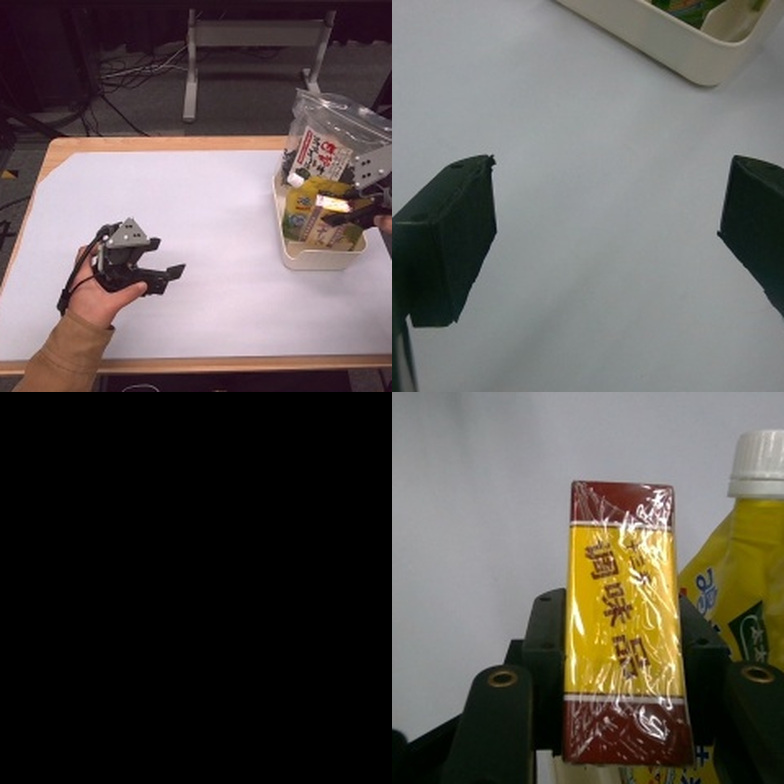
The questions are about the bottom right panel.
width (the yellow seasoning box at pixel (x=627, y=619)) (centimetres) = 2.5
the yellow seasoning box at pixel (x=627, y=619) length estimate (centimetres) = 6.4
the yellow spout pouch at pixel (x=774, y=593) distance from viewpoint (centimetres) = 11.1
